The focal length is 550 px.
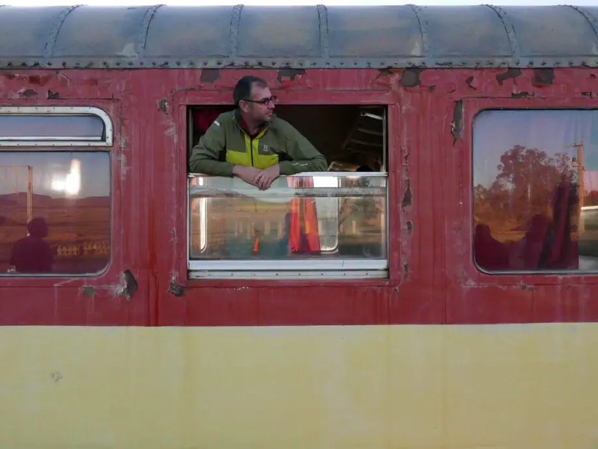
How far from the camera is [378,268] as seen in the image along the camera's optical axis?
301cm

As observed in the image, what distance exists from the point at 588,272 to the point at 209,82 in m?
2.32

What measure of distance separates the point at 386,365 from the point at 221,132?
1.55 m

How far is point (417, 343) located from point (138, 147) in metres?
1.86

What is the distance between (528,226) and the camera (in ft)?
9.96

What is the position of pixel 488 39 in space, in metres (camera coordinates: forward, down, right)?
(3.07, -1.03, 1.06)

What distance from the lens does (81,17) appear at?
10.4 feet

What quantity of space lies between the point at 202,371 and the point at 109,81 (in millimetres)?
1660

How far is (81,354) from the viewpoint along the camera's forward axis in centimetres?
296

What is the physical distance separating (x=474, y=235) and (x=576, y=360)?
34.3 inches

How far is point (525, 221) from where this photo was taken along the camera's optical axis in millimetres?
3035

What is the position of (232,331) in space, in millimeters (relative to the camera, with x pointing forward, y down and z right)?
(2960, 578, -360)

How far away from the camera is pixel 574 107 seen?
3.03 meters

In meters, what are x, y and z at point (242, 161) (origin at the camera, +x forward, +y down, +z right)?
(3.08, -0.35, -0.32)

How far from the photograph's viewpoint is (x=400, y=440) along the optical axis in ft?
9.69

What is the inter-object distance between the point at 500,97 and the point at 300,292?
1524mm

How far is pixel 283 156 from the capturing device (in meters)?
3.15

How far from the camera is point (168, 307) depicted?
2.98 meters
